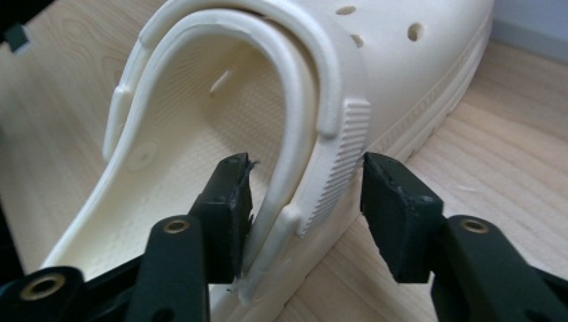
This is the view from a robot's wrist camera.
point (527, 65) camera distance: 0.151 m.
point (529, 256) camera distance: 0.118 m.
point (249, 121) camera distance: 0.171 m.
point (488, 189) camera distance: 0.132 m.
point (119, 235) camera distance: 0.159 m.
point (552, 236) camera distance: 0.119 m.
